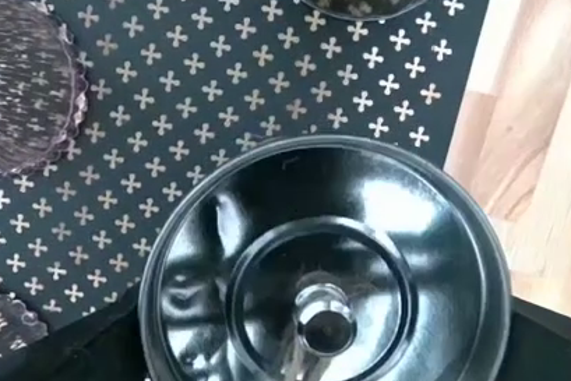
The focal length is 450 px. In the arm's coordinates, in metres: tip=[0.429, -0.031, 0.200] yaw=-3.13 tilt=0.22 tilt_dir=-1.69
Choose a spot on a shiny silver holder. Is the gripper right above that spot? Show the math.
Shiny silver holder: pixel (325, 314)
Where the gripper would land: (320, 313)
Error right in the image ≈ -0.002 m
Error up in the image ≈ 0.007 m
Image right, in the arm's axes = (cos(yaw), sin(yaw)) = (cos(-3.13), sin(-3.13)) = (-1.000, -0.012)
Image up, in the arm's axes = (-sin(yaw), cos(yaw)) = (0.012, -1.000)
Move = error right * image right + error up * image up = -0.002 * (-1.000, -0.012) + 0.007 * (0.012, -1.000) = (0.002, -0.007) m
Target = tip + move = (0.429, -0.031) + (0.002, -0.007) = (0.431, -0.038) m
Distance to move = sqrt(0.002^2 + (-0.007)^2) = 0.007 m
Lined up (within 0.02 m)? 0.007 < 0.02, so yes
